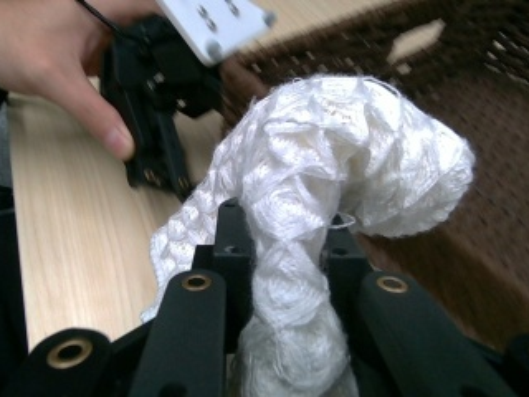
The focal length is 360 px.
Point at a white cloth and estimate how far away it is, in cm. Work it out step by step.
Position in the image: (326, 191)
Endpoints: (238, 346), (381, 83)
Size in the image = sqrt((381 - 238)^2 + (346 - 83)^2) = 299 px
Real size: about 7.2 cm
Depth = focal length * real size / size in the image = 360 * 7.2 / 299 = 8.7 cm
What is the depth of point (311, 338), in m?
0.071
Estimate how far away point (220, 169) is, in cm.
12.2
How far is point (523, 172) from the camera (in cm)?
30.6
